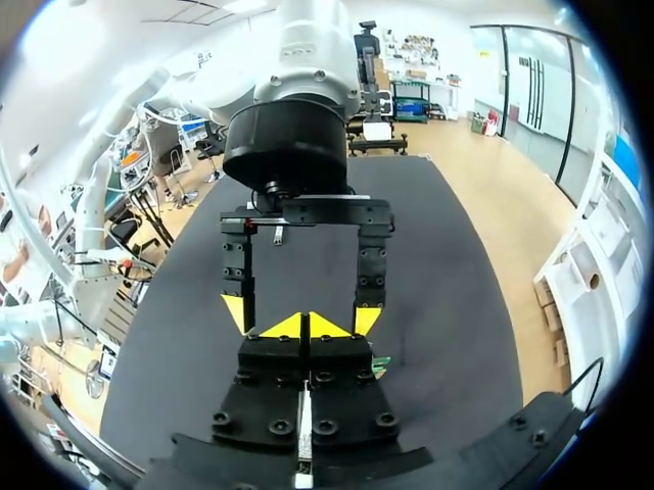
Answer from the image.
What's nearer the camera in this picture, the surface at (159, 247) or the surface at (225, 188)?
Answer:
surface at (225, 188)
